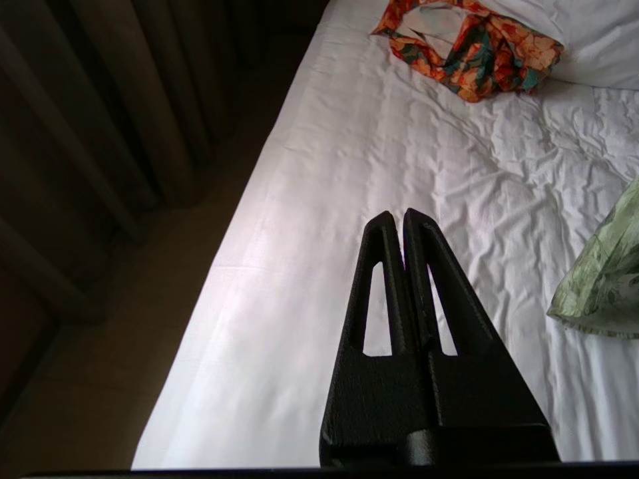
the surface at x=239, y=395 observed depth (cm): 59.0
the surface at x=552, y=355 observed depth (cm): 60.2
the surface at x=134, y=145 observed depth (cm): 123.4
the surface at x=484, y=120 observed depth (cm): 92.2
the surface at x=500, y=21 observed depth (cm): 93.7
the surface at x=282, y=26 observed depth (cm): 215.0
